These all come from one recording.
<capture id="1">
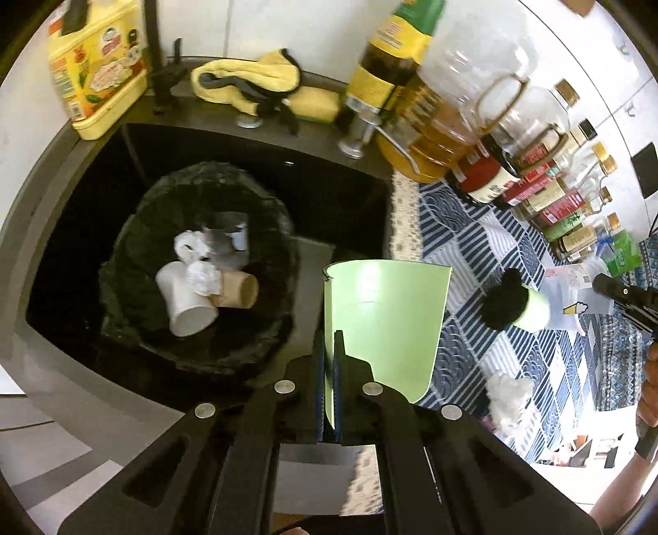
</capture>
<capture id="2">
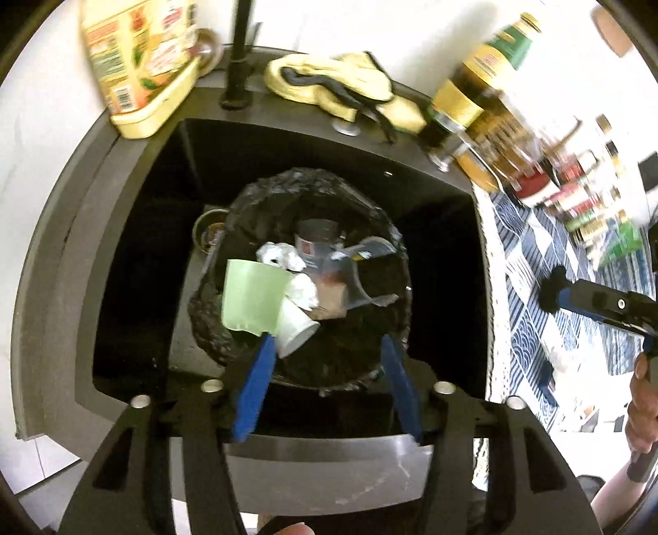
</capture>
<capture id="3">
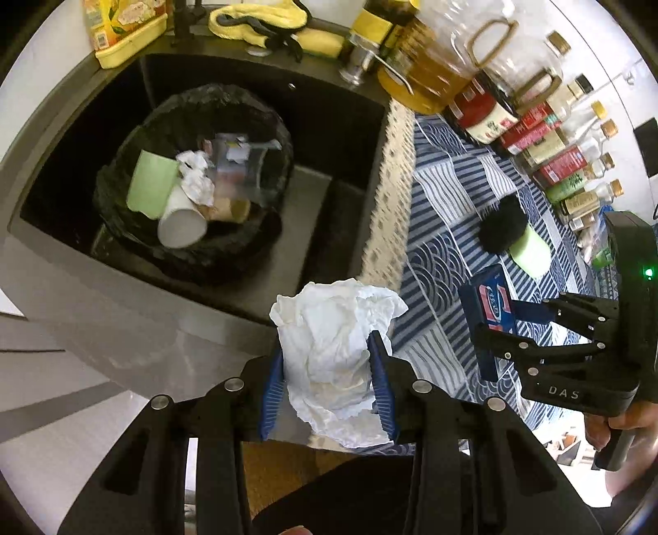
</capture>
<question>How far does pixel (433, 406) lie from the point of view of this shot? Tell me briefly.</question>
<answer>The camera is 6.7 cm from pixel (433, 406).</answer>
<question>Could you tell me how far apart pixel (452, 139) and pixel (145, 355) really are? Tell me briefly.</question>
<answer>roughly 44.1 cm</answer>
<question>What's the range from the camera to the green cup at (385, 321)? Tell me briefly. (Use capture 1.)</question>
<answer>13.1 cm, roughly.</answer>
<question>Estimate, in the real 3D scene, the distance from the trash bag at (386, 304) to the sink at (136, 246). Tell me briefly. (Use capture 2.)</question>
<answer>approx 30.1 cm</answer>
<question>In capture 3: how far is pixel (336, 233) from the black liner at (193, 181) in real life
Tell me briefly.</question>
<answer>23.3 cm</answer>
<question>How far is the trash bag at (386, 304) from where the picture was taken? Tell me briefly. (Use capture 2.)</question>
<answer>Approximately 32.0 cm.</answer>
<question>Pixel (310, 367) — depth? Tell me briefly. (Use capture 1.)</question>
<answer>I'd say 9.2 cm.</answer>
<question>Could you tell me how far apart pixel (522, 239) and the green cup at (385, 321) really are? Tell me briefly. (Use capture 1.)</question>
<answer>41.4 cm or so.</answer>
